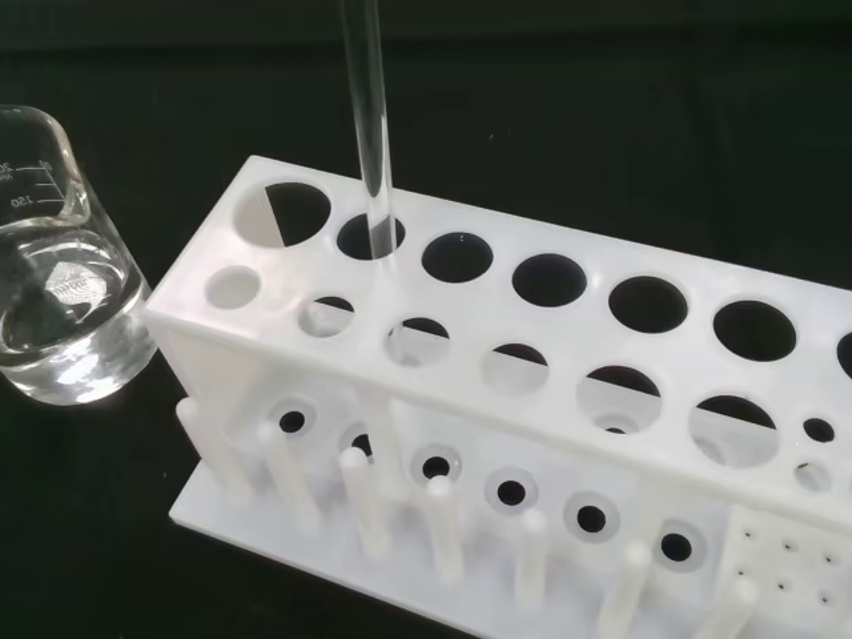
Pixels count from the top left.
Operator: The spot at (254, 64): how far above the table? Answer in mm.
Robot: Its height is 0 mm.
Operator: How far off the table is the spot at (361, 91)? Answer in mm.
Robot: It's 151 mm up.
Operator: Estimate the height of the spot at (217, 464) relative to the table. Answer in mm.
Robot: Its height is 38 mm.
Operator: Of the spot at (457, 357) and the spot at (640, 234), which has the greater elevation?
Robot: The spot at (457, 357) is higher.
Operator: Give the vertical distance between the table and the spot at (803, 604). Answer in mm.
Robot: It's 17 mm up.
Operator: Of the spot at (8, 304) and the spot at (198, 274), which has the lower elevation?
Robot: It's the spot at (8, 304).
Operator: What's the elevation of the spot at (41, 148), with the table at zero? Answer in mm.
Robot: It's 82 mm up.
